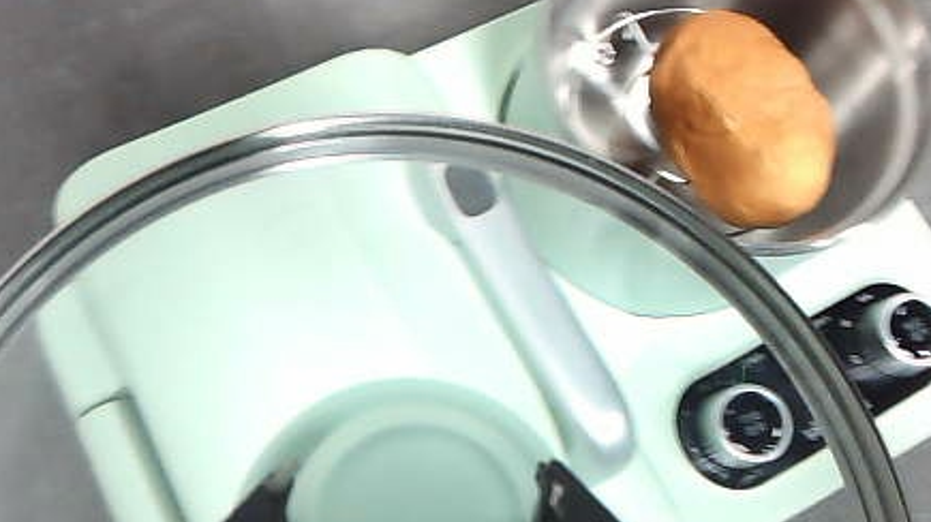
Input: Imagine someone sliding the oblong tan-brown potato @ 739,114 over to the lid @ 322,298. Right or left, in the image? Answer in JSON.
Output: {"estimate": "left"}
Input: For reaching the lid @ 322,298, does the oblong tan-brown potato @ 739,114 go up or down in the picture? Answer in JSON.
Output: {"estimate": "down"}
